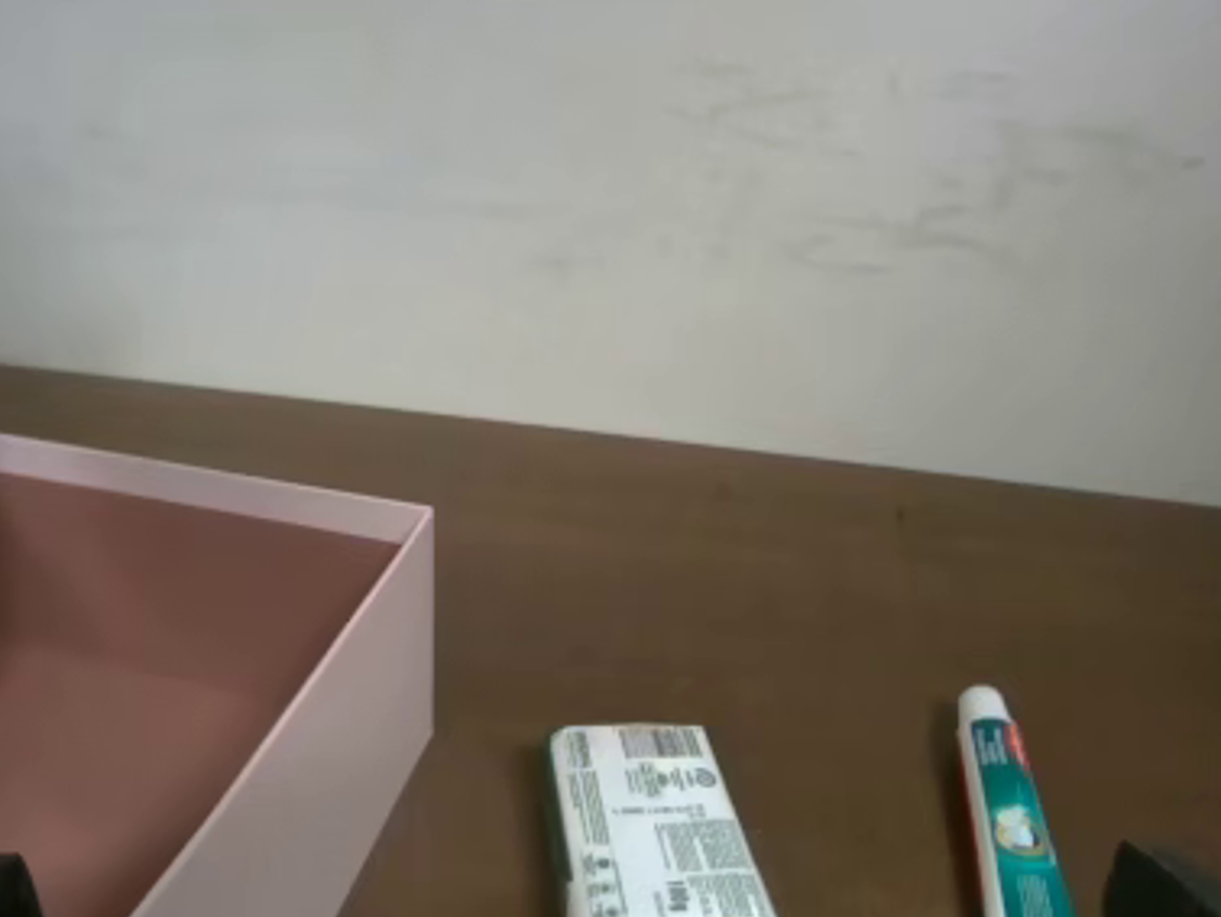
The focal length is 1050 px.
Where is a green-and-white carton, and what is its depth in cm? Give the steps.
Position in the image: (668, 908)
Edges: (562, 870), (746, 848)
Size in the image = sqrt((746 - 562)**2 + (870 - 848)**2) = 185 px
Physical size ~ 5.3 cm
Depth = focal length * physical size / size in the image = 1050 * 5.3 / 185 = 30.1 cm
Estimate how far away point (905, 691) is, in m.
0.423
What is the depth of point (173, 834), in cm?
33.1
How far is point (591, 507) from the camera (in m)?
0.549
